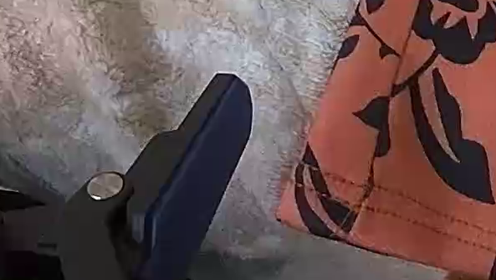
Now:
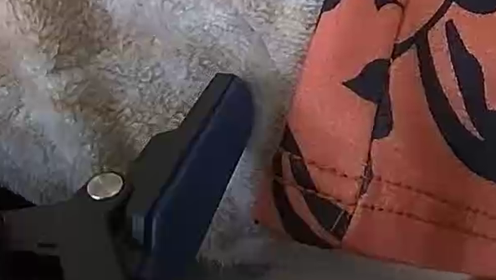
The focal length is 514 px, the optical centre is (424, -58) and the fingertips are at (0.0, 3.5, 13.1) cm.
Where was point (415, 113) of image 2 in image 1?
[407, 138]
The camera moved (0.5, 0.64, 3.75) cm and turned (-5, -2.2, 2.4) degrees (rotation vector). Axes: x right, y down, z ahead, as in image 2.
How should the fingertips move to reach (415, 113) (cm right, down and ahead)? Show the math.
Same point in image 1: (407, 138)
Lens distortion: too large to triangulate
Depth by eye: about 12.3 cm
Right of the camera = (x - centre x) * depth / focal length = (415 - 424) * 12.3 / 514 = -0.2 cm
Down from the camera = (y - centre y) * depth / focal length = (113 - (-58)) * 12.3 / 514 = 4.1 cm
From the fingertips = (right, down, depth) - fingertips = (-0.2, 4.1, 12.3) - (0.0, 3.5, 13.1) = (-0.2, 0.6, -0.8) cm
Would the fingertips close on that exact spot? yes
